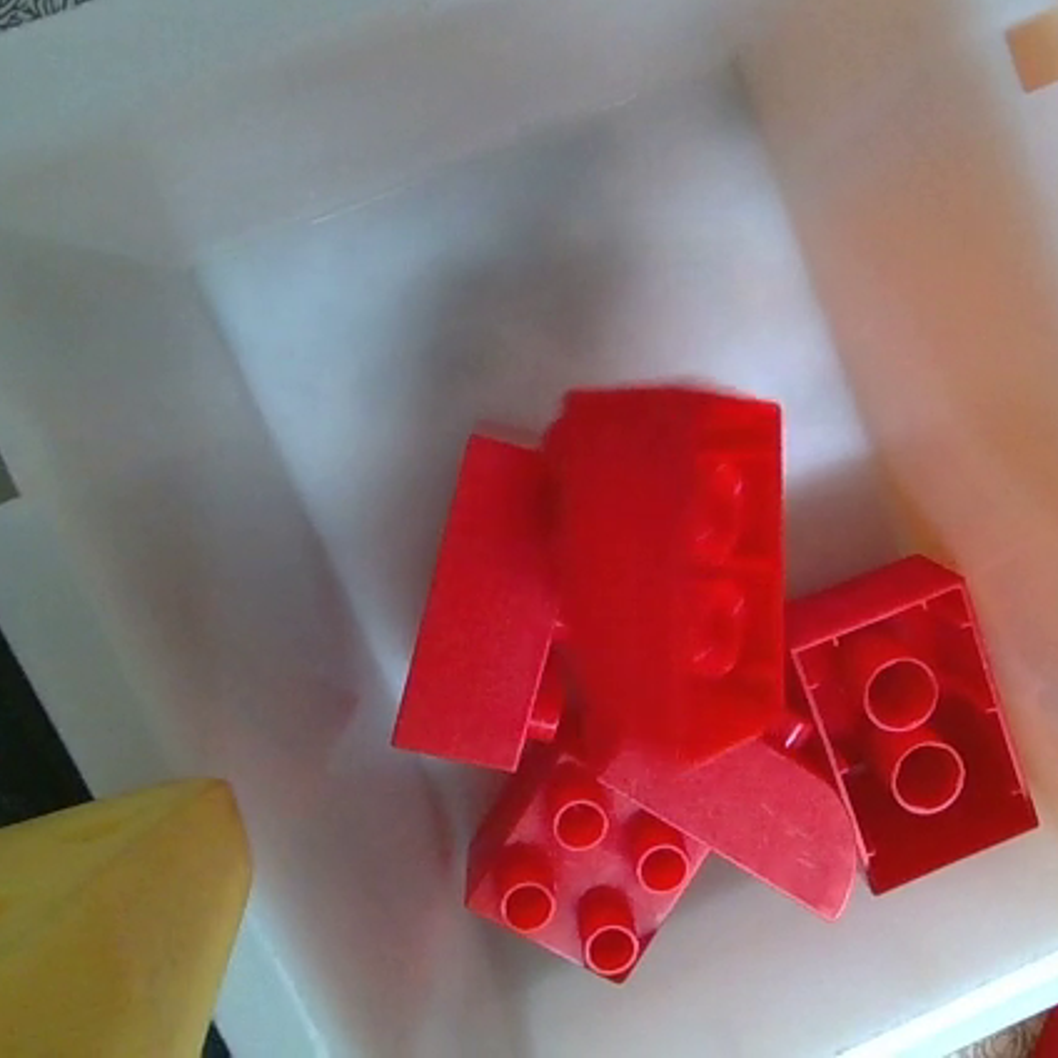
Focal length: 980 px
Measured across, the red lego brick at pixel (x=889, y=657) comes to 1.2 inches.
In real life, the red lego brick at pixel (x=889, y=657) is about 2.0 inches long.
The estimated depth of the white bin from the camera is 5.9 inches.
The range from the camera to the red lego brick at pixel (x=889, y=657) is 6.3 inches.
